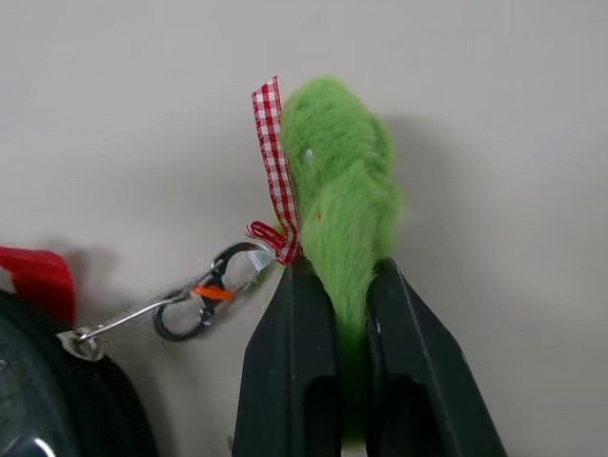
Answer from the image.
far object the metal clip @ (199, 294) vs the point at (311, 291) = the metal clip @ (199, 294)
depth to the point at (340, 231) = 7.4 cm
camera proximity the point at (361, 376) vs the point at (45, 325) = the point at (361, 376)
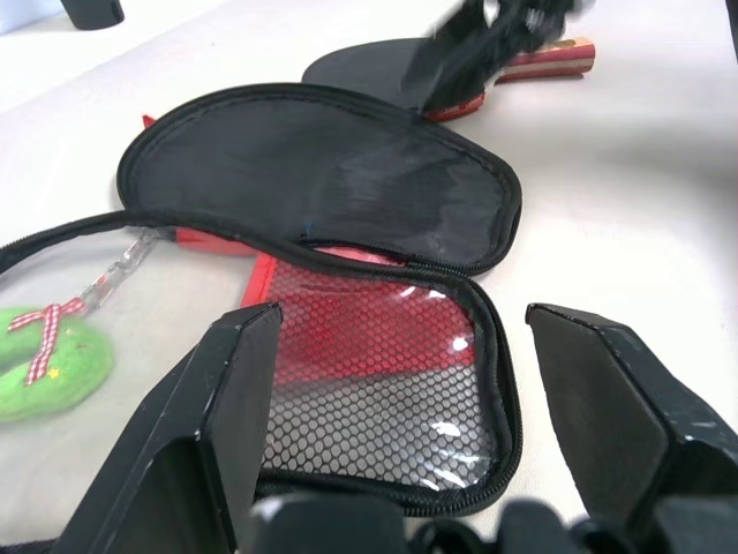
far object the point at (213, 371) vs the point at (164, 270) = the point at (164, 270)
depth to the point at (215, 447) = 6.1 cm
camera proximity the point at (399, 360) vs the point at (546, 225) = the point at (399, 360)
